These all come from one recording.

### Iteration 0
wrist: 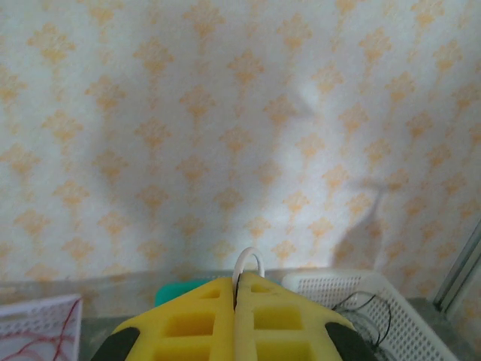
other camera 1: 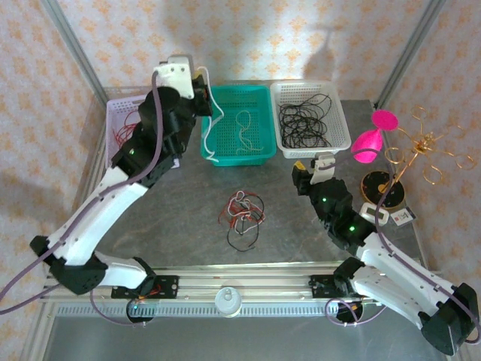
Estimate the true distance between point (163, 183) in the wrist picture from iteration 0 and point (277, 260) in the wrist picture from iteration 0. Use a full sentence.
Going straight from point (163, 183) in the wrist picture from iteration 0 to point (277, 260) in the wrist picture from iteration 0 covers 31.5 centimeters.

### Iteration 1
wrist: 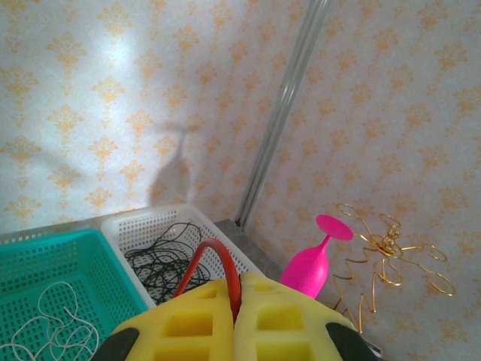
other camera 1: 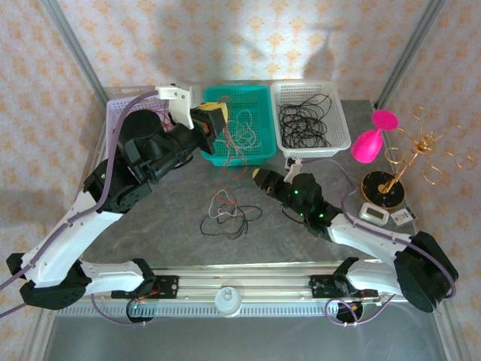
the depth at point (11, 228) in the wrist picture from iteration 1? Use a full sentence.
Point (11, 228) in the wrist picture from iteration 1 lies at roughly 58.2 centimeters from the camera.
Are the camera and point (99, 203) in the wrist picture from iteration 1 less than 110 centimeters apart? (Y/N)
Y
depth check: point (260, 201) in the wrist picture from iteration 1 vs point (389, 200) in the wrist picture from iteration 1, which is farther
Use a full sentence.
Comparing point (389, 200) in the wrist picture from iteration 1 and point (260, 201) in the wrist picture from iteration 1, the more distant object is point (260, 201) in the wrist picture from iteration 1.
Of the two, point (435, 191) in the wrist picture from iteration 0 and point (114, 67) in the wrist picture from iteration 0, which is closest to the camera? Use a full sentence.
Between point (435, 191) in the wrist picture from iteration 0 and point (114, 67) in the wrist picture from iteration 0, the one closer to the camera is point (114, 67) in the wrist picture from iteration 0.
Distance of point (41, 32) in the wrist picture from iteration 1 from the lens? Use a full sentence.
The distance between the lens and point (41, 32) in the wrist picture from iteration 1 is 45.2 centimeters.
